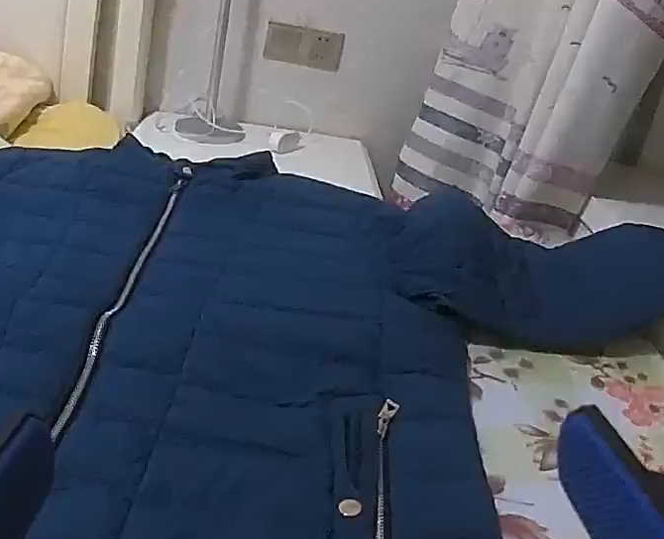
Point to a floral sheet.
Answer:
(616, 409)

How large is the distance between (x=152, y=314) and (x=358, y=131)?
106.3cm

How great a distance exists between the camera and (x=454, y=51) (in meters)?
1.069

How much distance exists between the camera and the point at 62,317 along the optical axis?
1.336 feet

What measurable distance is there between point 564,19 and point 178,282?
26.87 inches

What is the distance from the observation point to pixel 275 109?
1.379m

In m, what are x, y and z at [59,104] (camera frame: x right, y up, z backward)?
(-0.630, 0.380, -1.286)

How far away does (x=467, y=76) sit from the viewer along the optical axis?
3.470 feet

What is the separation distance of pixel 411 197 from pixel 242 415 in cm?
82.6

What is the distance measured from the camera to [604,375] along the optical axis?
0.507m

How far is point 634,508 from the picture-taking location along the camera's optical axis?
8.2cm

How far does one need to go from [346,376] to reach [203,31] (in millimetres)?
1092

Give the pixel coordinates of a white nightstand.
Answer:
(299, 158)

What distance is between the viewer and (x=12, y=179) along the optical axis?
22.76 inches

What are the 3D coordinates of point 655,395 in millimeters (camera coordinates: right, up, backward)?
(291, -116, -489)

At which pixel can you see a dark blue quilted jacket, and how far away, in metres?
[131, 346], 0.395 metres

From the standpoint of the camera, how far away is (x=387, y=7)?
50.09 inches

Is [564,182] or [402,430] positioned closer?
[402,430]

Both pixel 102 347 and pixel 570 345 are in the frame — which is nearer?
pixel 102 347

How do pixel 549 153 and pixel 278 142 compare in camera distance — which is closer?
pixel 549 153
